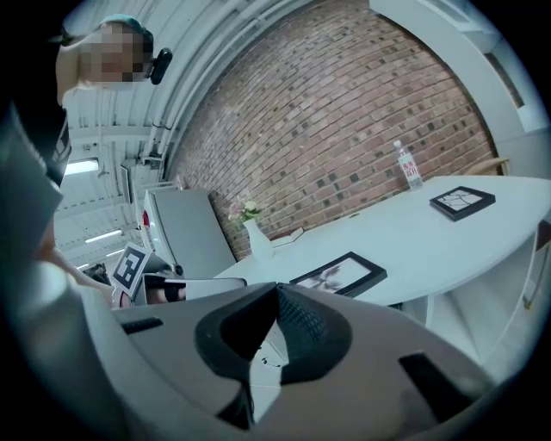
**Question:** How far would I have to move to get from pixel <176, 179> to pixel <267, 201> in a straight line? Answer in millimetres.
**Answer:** 1497

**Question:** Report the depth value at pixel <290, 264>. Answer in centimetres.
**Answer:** 41

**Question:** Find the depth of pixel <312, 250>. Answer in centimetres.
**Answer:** 45

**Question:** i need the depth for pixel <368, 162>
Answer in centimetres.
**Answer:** 56

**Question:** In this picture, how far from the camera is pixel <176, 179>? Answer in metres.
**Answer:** 1.52

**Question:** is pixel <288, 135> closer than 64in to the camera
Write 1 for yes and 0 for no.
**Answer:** 1

